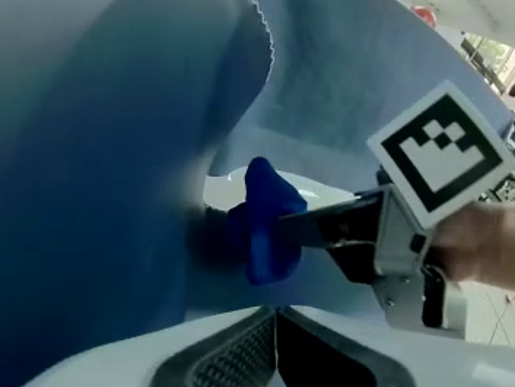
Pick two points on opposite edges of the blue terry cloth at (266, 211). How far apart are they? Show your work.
Actual span: about 12.3 cm
Opposite edges: (258, 283), (272, 168)
Apparent span = sqrt((272 - 258)^2 + (283 - 168)^2) = 116 px
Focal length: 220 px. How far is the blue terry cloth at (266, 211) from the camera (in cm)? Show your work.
Depth = focal length * actual span / apparent span = 220 * 12.3 / 116 = 23.3 cm
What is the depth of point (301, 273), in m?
0.315
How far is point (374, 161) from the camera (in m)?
0.385
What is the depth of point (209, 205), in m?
0.338
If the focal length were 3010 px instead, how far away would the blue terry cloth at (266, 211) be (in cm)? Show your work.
Depth = focal length * actual span / apparent span = 3010 * 12.3 / 116 = 319.2 cm
